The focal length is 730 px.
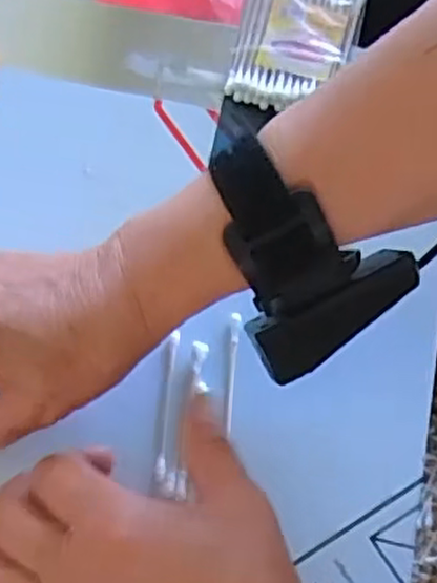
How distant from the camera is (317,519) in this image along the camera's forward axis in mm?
327

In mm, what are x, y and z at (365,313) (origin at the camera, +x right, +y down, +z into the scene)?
(58, 9, 306)

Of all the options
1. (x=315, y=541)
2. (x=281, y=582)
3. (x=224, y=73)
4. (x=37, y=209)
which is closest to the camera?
(x=281, y=582)

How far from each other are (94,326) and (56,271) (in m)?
0.031

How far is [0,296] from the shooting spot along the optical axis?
10.83 inches

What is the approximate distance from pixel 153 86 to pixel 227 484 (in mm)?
231

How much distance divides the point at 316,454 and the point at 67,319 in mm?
137

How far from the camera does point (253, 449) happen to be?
1.093 ft

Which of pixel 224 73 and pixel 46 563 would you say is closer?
pixel 46 563

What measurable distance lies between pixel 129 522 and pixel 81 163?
0.202 m

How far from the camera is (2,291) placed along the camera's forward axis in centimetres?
27.8

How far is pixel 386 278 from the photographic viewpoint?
0.995 ft

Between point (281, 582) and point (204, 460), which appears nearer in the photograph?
point (281, 582)

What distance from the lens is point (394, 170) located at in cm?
26.5

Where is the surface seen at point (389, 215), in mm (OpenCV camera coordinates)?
(60, -27, 277)

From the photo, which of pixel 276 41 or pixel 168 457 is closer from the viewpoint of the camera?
pixel 168 457

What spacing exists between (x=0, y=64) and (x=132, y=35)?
0.249 ft

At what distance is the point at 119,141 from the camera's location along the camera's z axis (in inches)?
15.42

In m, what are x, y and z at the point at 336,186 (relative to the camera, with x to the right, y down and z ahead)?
(0.040, -0.036, 0.268)

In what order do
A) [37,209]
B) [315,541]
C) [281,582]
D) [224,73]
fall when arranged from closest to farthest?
[281,582]
[315,541]
[37,209]
[224,73]

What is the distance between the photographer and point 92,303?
0.895ft

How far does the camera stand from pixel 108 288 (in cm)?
27.5

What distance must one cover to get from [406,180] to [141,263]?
9.8 centimetres
